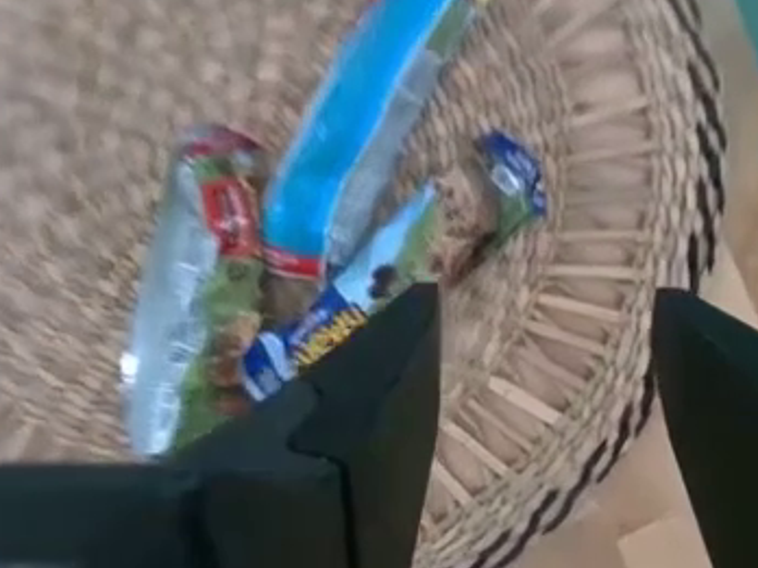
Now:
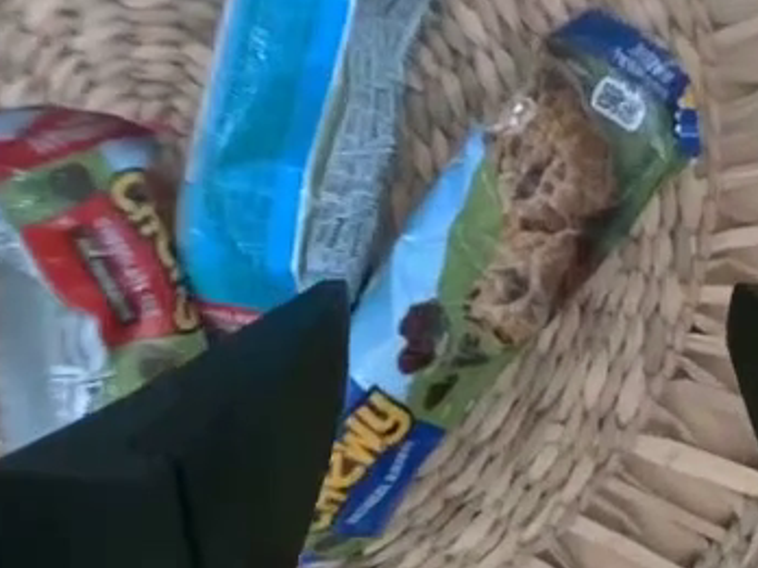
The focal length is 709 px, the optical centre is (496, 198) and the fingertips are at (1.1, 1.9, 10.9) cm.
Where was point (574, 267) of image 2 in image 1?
[468, 260]
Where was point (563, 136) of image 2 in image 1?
[473, 191]
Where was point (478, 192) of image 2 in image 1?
[426, 214]
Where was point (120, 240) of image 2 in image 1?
[237, 200]
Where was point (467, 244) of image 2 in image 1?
[415, 239]
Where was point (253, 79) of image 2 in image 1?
[323, 134]
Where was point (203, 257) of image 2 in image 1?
[276, 220]
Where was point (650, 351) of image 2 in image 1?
[505, 326]
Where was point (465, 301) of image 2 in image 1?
[408, 268]
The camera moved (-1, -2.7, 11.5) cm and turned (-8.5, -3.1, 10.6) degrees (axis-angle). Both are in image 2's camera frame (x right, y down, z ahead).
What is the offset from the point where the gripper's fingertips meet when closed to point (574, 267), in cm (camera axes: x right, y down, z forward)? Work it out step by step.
In image 1: (468, 260)
Lens distortion: small
Corrected for the turn = (468, 260) rotated by (8.5, 3.1, -10.6) degrees = (508, 156)
Disparity in y = 156 − 267 = -111 px
Pixels from centre = 156 − 198 = -42 px
Depth = (focal length × move down − pixels from centre × move ahead) ÷ disparity = (709 × (-2.7) − (-42) × 11.5) ÷ (-111) = (-1914.3 − (-483)) ÷ (-111) = -1431.3 ÷ (-111) = 12.9 cm
Right of the camera = (x − centre x) × depth ÷ focal length = (574 − 496) × 12.9 ÷ 709 = 1.4 cm
Down from the camera = (y − centre y) × depth ÷ focal length = (267 − 198) × 12.9 ÷ 709 = 1.3 cm
From the fingertips = (right, down, depth) − fingertips = (1.4, 1.3, 12.9) − (1.1, 1.9, 10.9) = (0.3, -0.6, 2.0) cm
Is that point where the fingertips would close? no
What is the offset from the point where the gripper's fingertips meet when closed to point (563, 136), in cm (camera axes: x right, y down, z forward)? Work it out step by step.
In image 1: (473, 191)
Lens distortion: small
Corrected for the turn = (473, 191) rotated by (8.5, 3.1, -10.6) degrees = (500, 86)
Disparity in x = 500 − 563 = -63 px
Pixels from centre = 500 − 496 = 4 px
Depth = (focal length × move right − pixels from centre × move ahead) ÷ disparity = (709 × (-1) − 4 × 11.5) ÷ (-63) = (-709 − 46) ÷ (-63) = -755 ÷ (-63) = 12.0 cm
Right of the camera = (x − centre x) × depth ÷ focal length = (563 − 496) × 12.0 ÷ 709 = 1.1 cm
Down from the camera = (y − centre y) × depth ÷ focal length = (136 − 198) × 12.0 ÷ 709 = -1.0 cm
From the fingertips = (right, down, depth) − fingertips = (1.1, -1.0, 12.0) − (1.1, 1.9, 10.9) = (0.0, -2.9, 1.1) cm
Is that point where the fingertips would close? no
